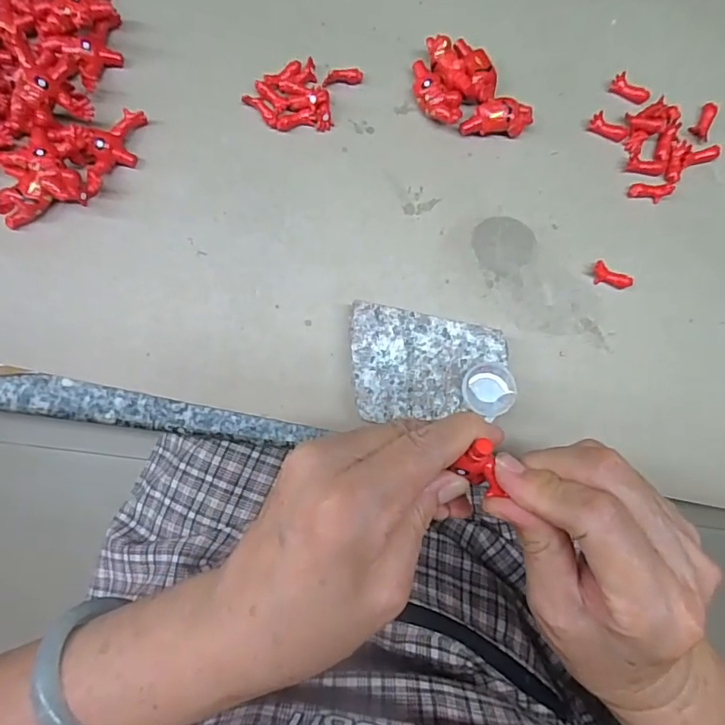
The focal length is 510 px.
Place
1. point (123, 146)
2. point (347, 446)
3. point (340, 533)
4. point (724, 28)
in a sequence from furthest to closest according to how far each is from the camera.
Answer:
point (724, 28) > point (123, 146) > point (347, 446) > point (340, 533)

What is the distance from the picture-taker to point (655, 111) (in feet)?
0.91

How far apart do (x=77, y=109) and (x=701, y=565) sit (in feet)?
1.15

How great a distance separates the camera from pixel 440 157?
0.29 meters

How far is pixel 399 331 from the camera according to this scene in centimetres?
26.1

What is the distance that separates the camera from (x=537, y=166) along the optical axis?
29.0 centimetres

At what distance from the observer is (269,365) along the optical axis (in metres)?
0.28

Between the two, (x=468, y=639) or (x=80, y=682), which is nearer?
(x=80, y=682)

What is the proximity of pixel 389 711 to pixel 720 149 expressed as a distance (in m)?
0.34

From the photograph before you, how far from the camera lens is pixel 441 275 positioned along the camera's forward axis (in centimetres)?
28.3

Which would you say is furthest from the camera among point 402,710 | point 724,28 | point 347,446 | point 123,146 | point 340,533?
point 724,28

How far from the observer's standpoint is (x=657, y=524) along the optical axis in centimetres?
17.9

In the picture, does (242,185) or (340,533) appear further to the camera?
(242,185)

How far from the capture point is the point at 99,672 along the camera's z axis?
0.635ft

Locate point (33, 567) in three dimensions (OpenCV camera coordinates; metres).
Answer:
(-0.799, 0.497, 1.226)

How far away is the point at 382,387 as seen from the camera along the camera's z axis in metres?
0.26

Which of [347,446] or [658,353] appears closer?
[347,446]

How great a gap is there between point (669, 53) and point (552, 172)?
107 mm

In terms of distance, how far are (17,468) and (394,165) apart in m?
1.26

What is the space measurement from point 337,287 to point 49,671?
8.38 inches

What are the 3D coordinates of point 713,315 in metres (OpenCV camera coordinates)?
(0.199, -0.027, 0.287)

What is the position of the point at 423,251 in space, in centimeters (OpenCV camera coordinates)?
(3.4, -6.3, 28.4)

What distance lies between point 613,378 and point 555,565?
127 mm
